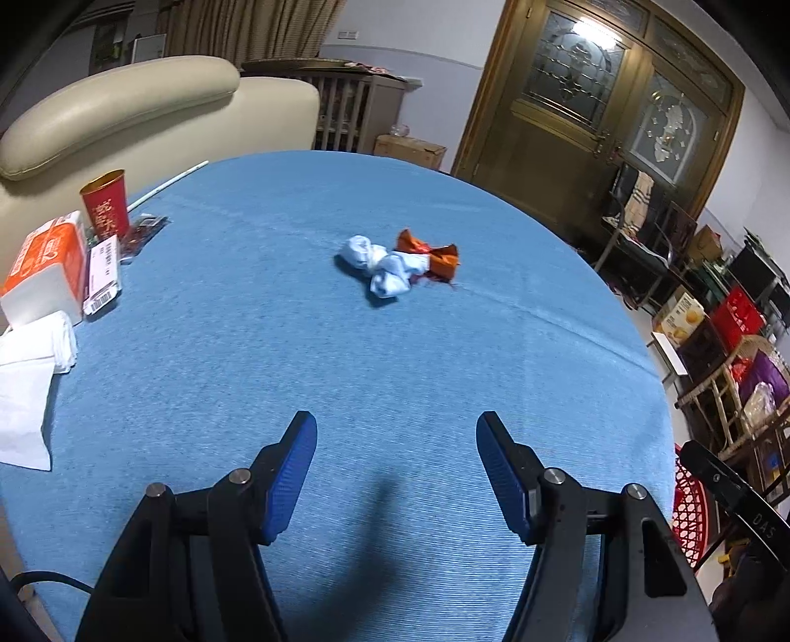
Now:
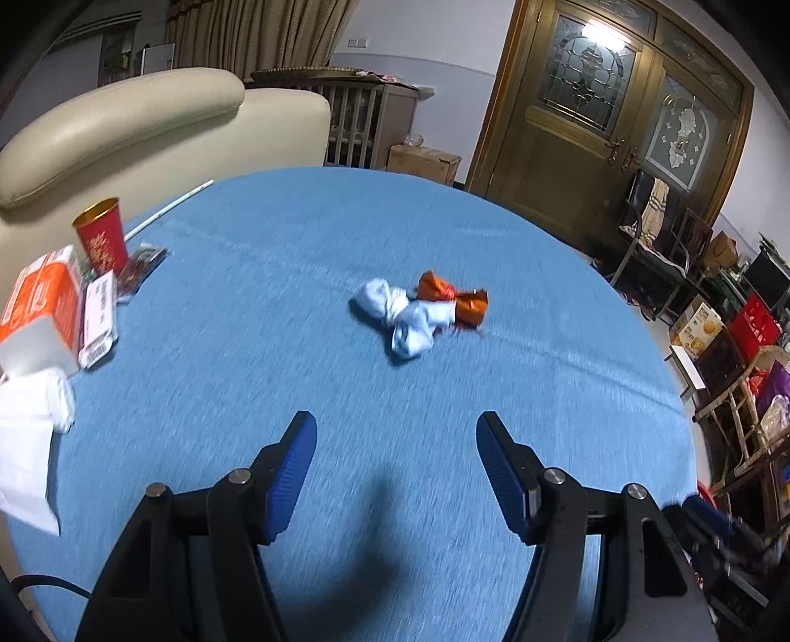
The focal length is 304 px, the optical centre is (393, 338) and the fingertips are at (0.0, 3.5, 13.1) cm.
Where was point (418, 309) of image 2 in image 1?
[395, 257]
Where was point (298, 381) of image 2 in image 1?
[287, 318]
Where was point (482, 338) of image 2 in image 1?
[454, 289]
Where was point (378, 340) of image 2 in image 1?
[359, 287]
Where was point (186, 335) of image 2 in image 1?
[184, 285]
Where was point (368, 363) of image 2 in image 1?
[350, 304]
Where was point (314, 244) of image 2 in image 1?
[303, 213]
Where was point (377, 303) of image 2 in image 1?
[359, 254]
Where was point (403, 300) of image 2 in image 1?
[382, 252]
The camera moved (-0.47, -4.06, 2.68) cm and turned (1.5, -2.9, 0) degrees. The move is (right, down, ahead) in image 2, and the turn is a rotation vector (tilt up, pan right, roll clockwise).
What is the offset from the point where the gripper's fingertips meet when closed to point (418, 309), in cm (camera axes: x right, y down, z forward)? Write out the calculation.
Same point in image 1: (395, 257)
Lens distortion: small
Corrected for the turn = (395, 257) rotated by (-1.5, 2.9, 0) degrees = (410, 265)
Disparity in y = 265 - 309 = -44 px
Pixels from centre = 265 - 338 = -73 px
Depth = (focal length × move down - pixels from centre × move ahead) / disparity = (304 × (-4.06) - (-73) × 2.68) / (-44) = (-1234.24 - (-195.64)) / (-44) = -1038.6 / (-44) = 23.6 cm
Right of the camera = (x - centre x) × depth / focal length = (418 - 393) × 23.6 / 304 = 1.9 cm
Down from the camera = (y - centre y) × depth / focal length = (309 - 338) × 23.6 / 304 = -2.3 cm
From the fingertips = (right, down, depth) - fingertips = (1.9, -2.3, 23.6) - (0.0, 3.5, 13.1) = (1.9, -5.8, 10.5) cm
Would the fingertips close on that exact spot? no
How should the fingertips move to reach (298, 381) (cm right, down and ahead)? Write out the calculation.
Same point in image 1: (287, 318)
Lens distortion: small
Corrected for the turn = (287, 318) rotated by (-1.5, 2.9, 0) degrees = (304, 326)
Disparity in y = 326 - 381 = -55 px
Pixels from centre = 326 - 338 = -12 px
Depth = (focal length × move down - pixels from centre × move ahead) / disparity = (304 × (-4.06) - (-12) × 2.68) / (-55) = (-1234.24 - (-32.16)) / (-55) = -1202.08 / (-55) = 21.9 cm
Right of the camera ≈ -7.1 cm
Down from the camera ≈ 3.2 cm
From the fingertips = (right, down, depth) - fingertips = (-7.1, 3.2, 21.9) - (0.0, 3.5, 13.1) = (-7.1, -0.3, 8.8) cm
Would the fingertips close on that exact spot? no
